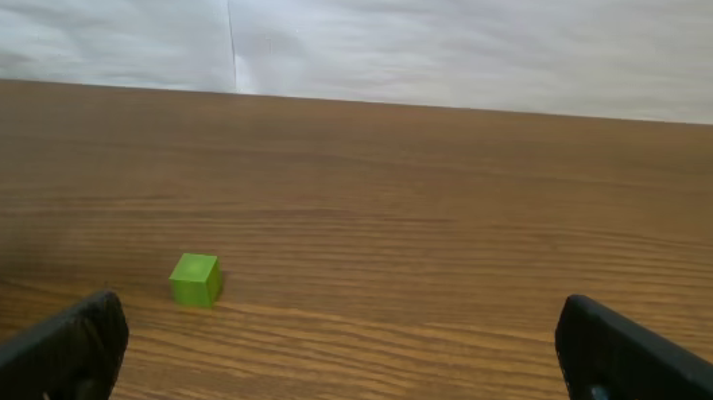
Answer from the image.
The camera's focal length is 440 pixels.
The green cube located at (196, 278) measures 1.4 inches across.
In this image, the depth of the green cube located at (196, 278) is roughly 12.1 inches.
